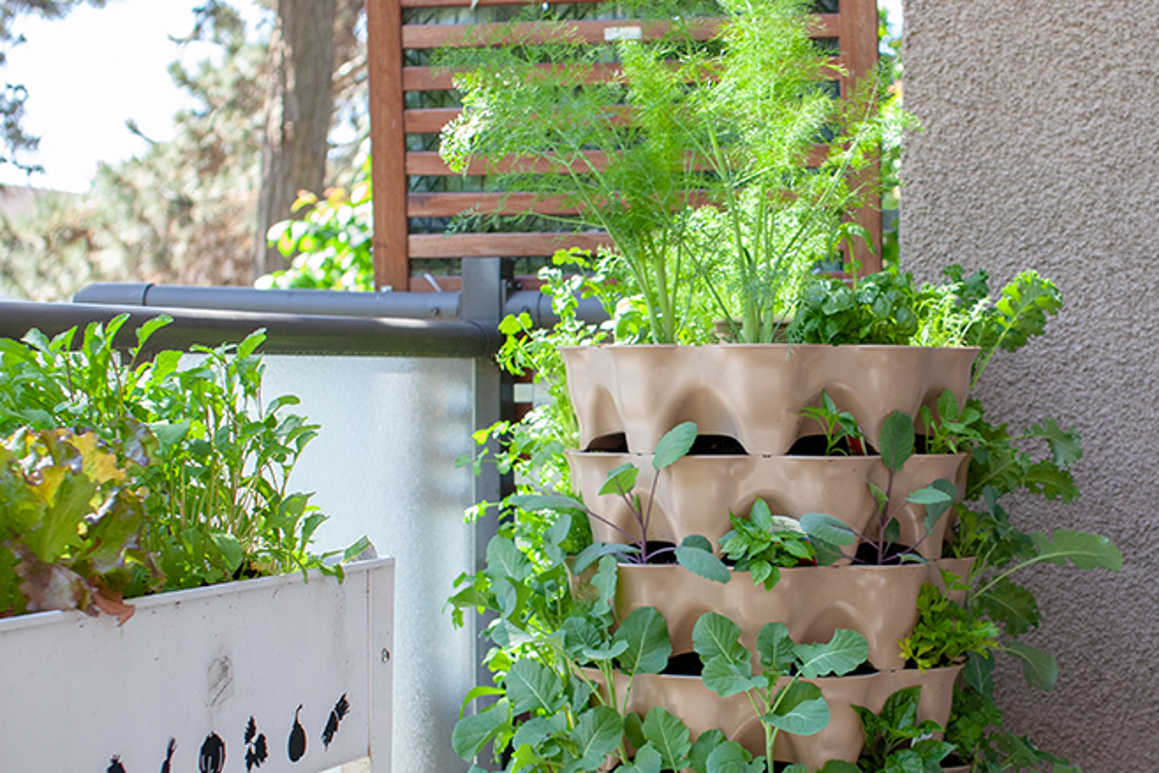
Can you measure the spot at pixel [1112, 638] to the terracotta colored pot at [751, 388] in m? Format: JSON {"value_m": 1.06}
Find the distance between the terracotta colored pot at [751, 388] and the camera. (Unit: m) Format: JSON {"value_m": 2.66}
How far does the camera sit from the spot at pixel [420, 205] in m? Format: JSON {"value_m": 3.89}
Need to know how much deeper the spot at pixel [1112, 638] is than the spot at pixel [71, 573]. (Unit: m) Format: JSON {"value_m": 1.49}
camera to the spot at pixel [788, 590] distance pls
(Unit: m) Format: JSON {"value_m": 2.66}
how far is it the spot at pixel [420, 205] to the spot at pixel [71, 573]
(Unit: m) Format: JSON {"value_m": 2.02}
